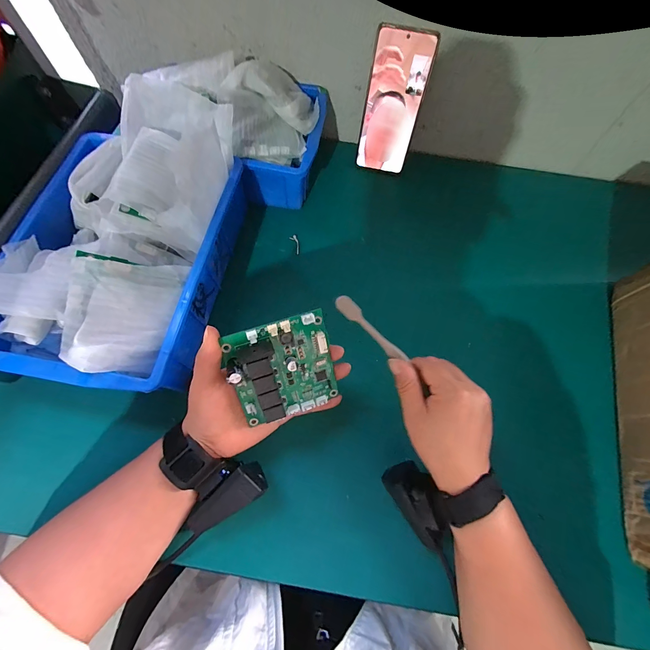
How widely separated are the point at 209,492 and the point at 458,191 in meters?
0.519

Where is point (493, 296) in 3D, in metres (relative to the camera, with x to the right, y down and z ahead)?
(0.231, -0.039, 0.409)

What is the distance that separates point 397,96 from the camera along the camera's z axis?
15.76 inches

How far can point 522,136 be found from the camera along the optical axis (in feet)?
1.482

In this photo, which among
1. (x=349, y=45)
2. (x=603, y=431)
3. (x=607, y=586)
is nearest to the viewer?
(x=607, y=586)

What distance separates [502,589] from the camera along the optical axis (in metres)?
0.226

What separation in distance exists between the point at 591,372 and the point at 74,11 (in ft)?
2.674

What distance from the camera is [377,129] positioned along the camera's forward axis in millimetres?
429

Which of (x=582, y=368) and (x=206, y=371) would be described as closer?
(x=206, y=371)

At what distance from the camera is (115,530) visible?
238mm

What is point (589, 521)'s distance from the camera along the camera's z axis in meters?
0.310

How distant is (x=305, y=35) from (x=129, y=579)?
0.621 meters

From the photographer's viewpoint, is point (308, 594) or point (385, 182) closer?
point (308, 594)

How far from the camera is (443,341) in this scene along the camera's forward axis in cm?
40.4

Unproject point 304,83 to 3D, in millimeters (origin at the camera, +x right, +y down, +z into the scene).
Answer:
(-30, -347, 428)

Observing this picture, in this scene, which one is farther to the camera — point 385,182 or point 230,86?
point 385,182

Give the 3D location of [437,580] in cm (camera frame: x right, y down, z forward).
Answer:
(10.7, 24.2, 28.2)

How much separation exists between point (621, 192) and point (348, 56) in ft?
1.536

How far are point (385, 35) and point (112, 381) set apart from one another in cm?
48.4

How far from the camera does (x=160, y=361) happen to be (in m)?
0.268

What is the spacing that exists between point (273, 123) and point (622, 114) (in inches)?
18.80

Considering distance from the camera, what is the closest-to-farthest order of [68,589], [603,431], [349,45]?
[68,589]
[603,431]
[349,45]

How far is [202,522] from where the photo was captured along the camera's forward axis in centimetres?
26.2
